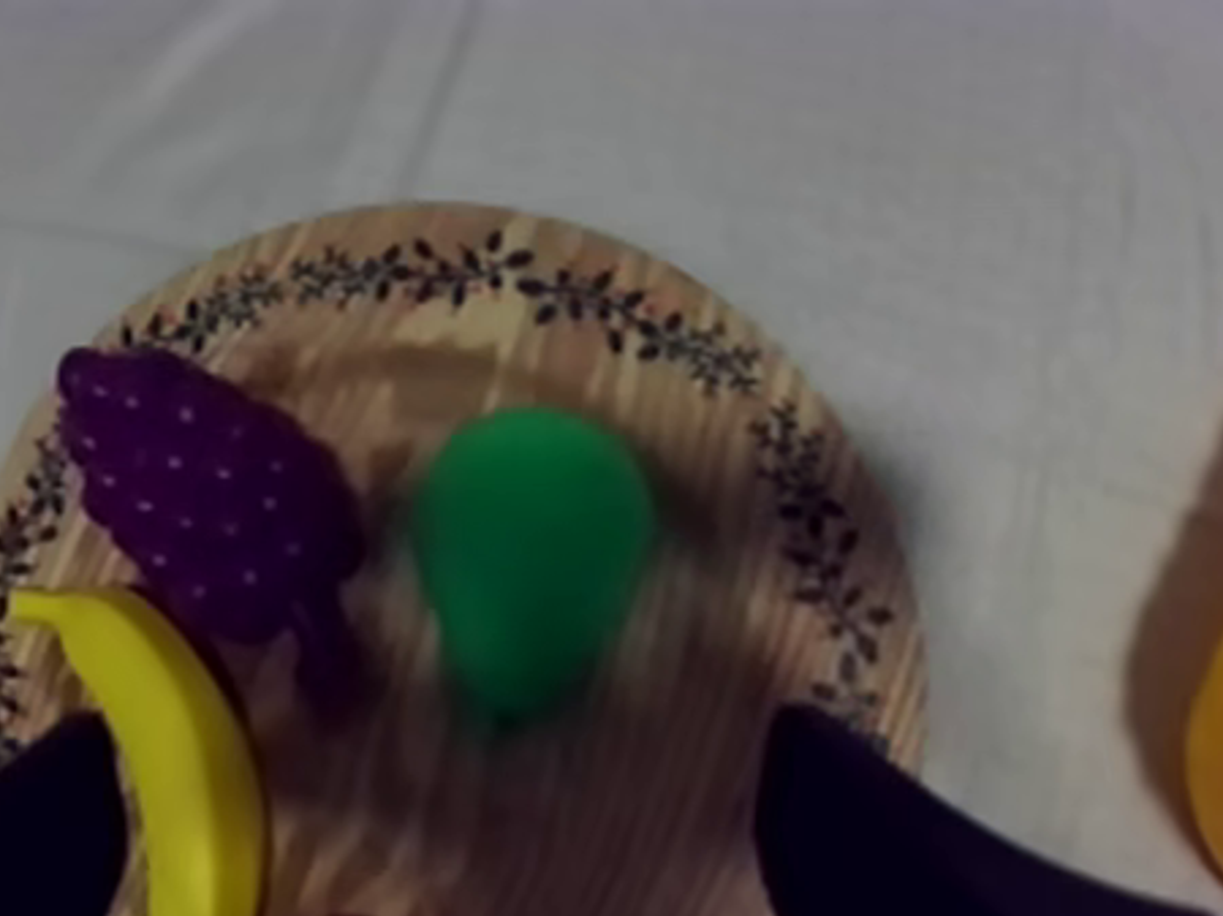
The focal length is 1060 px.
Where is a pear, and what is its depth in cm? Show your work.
Location: (525, 553)
Edge pixels: (509, 407), (567, 698)
Apparent span = sqrt((567 - 509)^2 + (698 - 407)^2) = 297 px
Actual span ≈ 7.8 cm
Depth = focal length * actual span / apparent span = 1060 * 7.8 / 297 = 27.8 cm
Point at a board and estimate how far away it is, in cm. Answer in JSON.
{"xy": [626, 841], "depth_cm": 28.6}
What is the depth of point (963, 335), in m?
0.30
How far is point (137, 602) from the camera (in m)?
0.31
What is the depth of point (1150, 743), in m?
0.27
